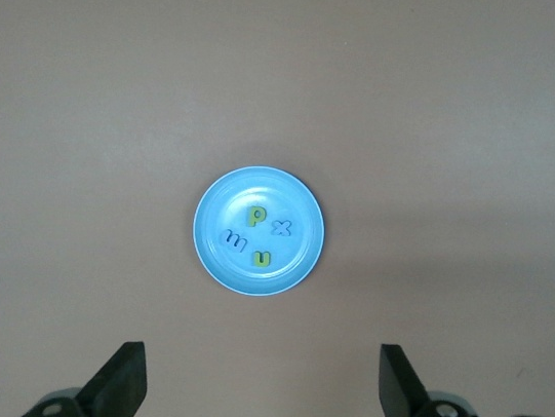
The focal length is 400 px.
From the lens, the point at <324, 300> is about 63.7 cm away.
The point at <534, 109> appears at a camera distance of 59.9 cm.
The range from the camera to the point at <271, 214> is 62.3 cm.
In camera coordinates, the point at <529, 0> has a depth of 58.4 cm.
The 3D distance between the point at <529, 0> and the point at <520, 116> comes to 16.9 cm.
The vector from the point at <402, 280> to the point at <55, 266> has a length of 56.1 cm.
The point at <271, 214> and the point at <534, 109> are 43.7 cm apart.
